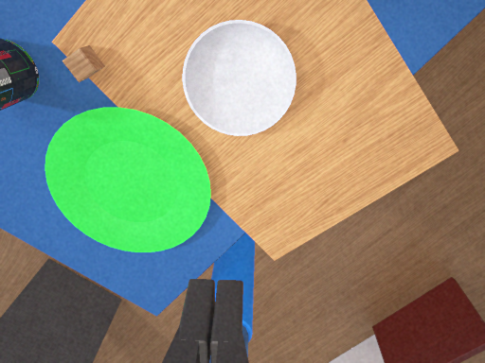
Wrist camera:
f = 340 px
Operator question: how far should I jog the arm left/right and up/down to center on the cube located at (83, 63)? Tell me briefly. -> The offset is 17.6 cm left and 3.9 cm up.
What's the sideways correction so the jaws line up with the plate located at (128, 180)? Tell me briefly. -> It comes to 15.8 cm left.
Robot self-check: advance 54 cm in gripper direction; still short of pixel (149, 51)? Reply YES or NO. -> NO.
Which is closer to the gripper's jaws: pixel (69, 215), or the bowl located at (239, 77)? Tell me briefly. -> Nearer: the bowl located at (239, 77)
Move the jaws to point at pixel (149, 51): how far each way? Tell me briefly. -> Roughly 10.7 cm left and 4.9 cm up.
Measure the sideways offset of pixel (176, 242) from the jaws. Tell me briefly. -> 9.6 cm left.
